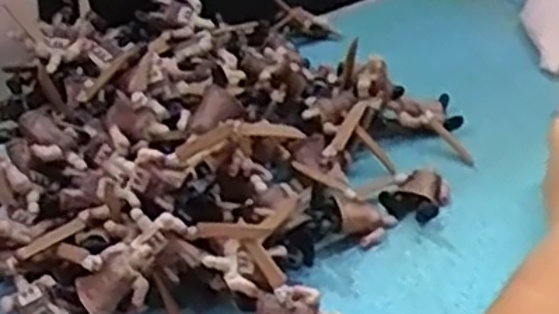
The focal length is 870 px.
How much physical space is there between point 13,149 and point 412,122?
11.52 inches

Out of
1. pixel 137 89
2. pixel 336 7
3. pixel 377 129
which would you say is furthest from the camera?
pixel 336 7

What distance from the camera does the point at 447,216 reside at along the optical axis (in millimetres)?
598

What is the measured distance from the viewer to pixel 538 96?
2.354 feet

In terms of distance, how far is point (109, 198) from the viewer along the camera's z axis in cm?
52.6

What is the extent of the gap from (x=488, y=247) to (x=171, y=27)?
291 millimetres

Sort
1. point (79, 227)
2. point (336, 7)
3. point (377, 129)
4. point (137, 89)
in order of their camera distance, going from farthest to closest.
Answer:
point (336, 7)
point (377, 129)
point (137, 89)
point (79, 227)

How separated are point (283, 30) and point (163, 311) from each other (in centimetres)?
32.3

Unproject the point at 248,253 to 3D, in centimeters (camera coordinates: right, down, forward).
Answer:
(-1.8, 5.6, 50.5)

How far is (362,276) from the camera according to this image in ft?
1.84

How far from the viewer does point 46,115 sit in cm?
56.1

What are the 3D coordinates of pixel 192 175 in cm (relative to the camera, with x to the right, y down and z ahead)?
(-5.2, 1.1, 52.1)

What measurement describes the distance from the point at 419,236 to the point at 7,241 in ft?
0.87

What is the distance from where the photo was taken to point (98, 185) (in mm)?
528

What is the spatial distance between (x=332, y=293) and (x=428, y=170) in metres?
0.13

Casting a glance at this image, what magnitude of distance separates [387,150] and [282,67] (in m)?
0.10

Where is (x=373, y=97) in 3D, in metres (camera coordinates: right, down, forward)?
(0.067, -0.043, 0.637)

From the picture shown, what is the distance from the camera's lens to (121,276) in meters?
0.48

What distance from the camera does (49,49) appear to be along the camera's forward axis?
2.055 ft

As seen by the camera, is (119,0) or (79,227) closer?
(79,227)

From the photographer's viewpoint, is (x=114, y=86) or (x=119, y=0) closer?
(x=114, y=86)

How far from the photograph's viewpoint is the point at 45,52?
2.079ft

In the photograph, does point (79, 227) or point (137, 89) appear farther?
point (137, 89)
